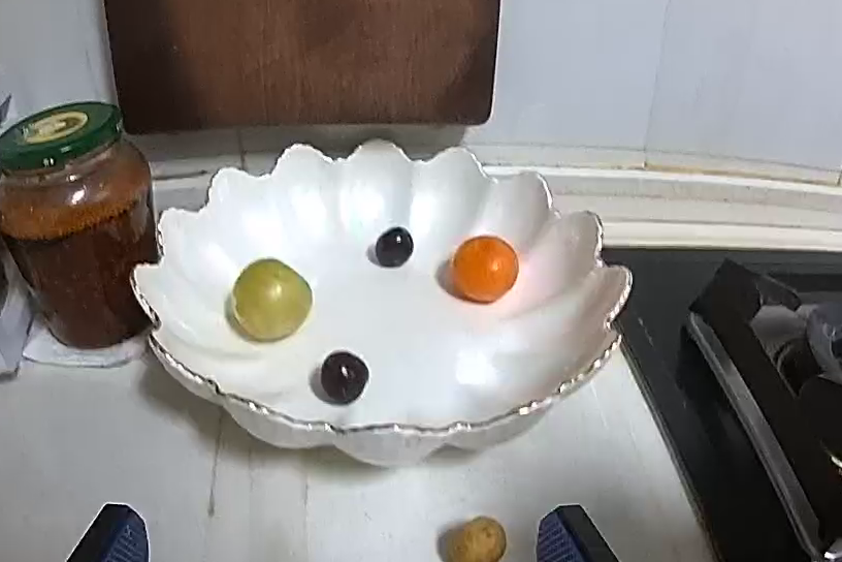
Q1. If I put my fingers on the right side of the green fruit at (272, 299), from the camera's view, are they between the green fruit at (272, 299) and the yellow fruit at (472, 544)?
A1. Yes

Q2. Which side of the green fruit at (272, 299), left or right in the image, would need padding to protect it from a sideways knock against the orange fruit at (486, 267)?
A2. Right

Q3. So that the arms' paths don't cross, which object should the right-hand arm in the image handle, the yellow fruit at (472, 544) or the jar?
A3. The yellow fruit

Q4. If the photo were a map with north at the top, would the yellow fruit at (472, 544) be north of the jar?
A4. No

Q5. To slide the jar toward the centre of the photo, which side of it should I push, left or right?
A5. Left

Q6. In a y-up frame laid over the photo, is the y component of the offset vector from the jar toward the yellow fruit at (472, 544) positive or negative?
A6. Negative

